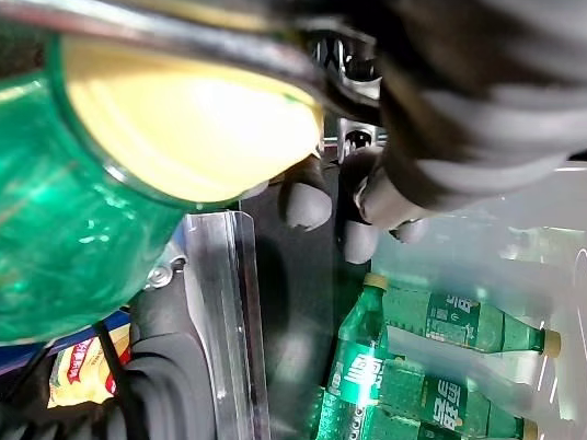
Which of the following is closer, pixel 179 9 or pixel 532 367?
pixel 179 9

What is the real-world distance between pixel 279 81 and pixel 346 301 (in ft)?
1.250

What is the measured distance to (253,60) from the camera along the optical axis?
63mm

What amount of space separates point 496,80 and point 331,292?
358 millimetres

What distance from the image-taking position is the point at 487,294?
426mm

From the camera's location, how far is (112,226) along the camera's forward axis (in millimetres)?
85

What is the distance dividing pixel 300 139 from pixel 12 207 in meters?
0.064

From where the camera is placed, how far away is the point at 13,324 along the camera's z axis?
0.089 m

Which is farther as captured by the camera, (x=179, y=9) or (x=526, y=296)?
(x=526, y=296)

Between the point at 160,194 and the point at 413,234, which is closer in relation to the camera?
the point at 160,194

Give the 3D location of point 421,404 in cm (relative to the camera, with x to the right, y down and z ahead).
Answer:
(17.2, 24.9, 45.4)

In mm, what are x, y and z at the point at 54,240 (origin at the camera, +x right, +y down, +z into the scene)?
(-55, 5, 80)

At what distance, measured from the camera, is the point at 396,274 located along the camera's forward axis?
46.9 cm

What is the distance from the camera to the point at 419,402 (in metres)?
0.455

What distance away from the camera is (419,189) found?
7.6 cm

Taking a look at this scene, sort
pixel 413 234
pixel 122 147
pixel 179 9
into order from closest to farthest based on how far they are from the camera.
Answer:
pixel 179 9 → pixel 122 147 → pixel 413 234

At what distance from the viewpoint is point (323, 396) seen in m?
0.397

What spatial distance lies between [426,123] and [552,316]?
0.466 m

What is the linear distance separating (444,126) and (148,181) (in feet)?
0.209

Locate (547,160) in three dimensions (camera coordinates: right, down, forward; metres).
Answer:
(0.045, -0.010, 0.060)

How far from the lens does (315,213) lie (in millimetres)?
119

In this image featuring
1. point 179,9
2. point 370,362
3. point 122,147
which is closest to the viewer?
point 179,9
